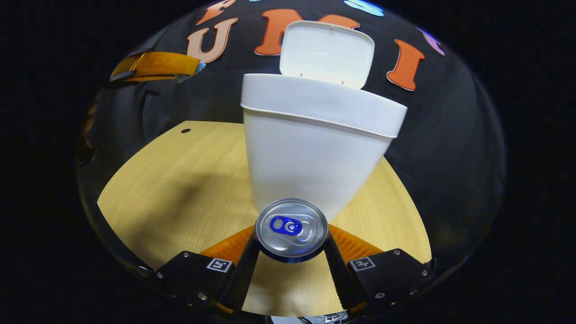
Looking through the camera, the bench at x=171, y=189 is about 0.282 m away.
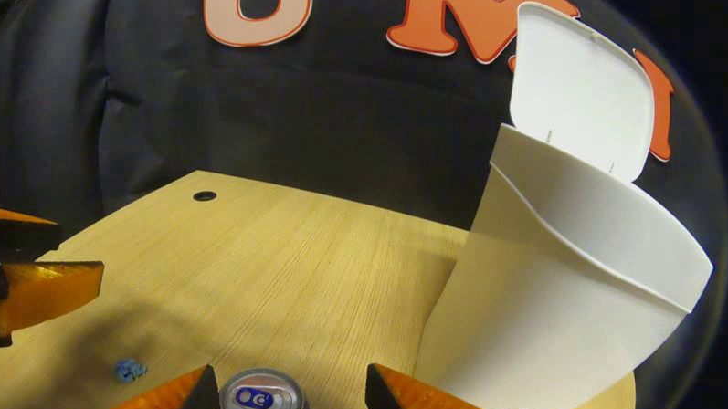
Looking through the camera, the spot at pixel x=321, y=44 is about 0.468 m away.
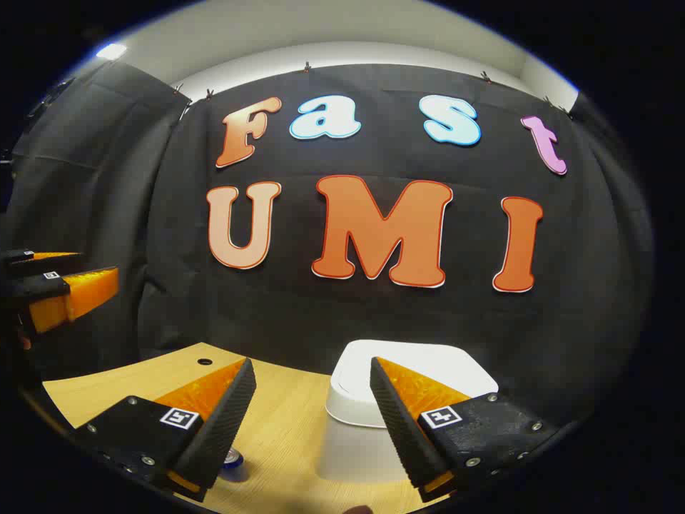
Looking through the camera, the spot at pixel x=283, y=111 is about 0.621 m away.
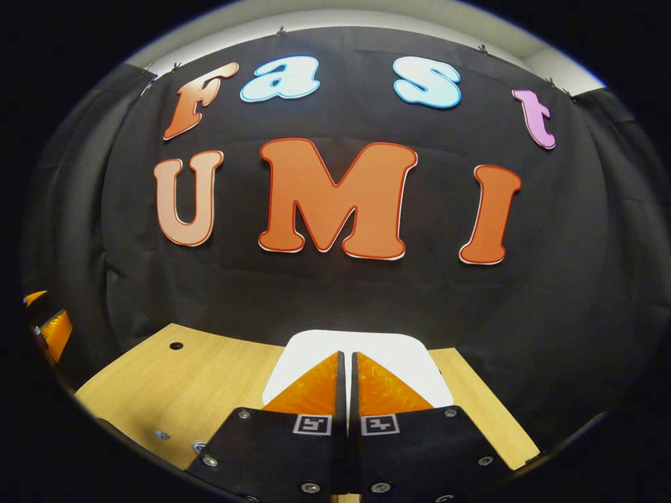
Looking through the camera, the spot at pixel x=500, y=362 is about 0.592 m away.
